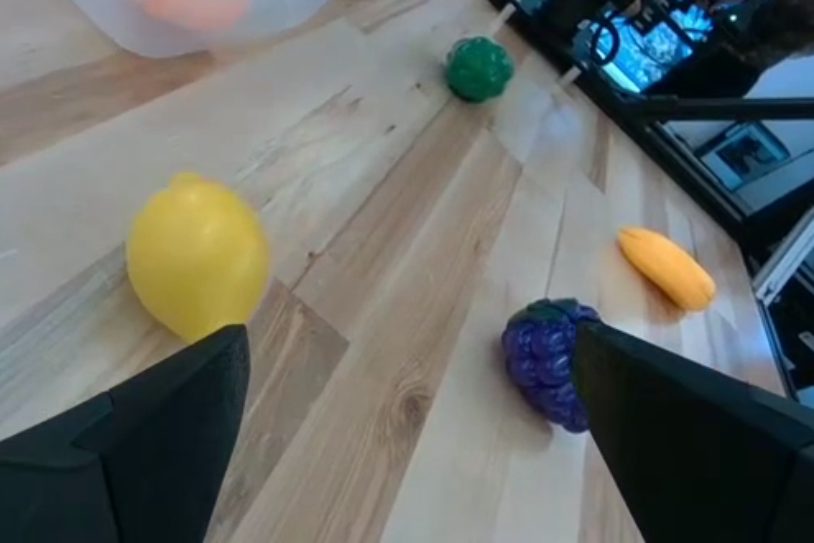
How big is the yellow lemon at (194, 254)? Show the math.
Physical size ~ 4.4 cm
Edge pixels: (138, 213), (257, 302)
Size in the image = sqrt((257 - 138)**2 + (302 - 213)**2) = 149 px
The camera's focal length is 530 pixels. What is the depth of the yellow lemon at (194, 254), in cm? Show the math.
Depth = focal length * physical size / size in the image = 530 * 4.4 / 149 = 15.7 cm
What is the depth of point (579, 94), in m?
0.642
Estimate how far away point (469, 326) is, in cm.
26.8
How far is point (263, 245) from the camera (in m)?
0.176
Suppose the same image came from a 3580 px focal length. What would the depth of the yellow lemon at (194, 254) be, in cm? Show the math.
Depth = focal length * physical size / size in the image = 3580 * 4.4 / 149 = 105.7 cm
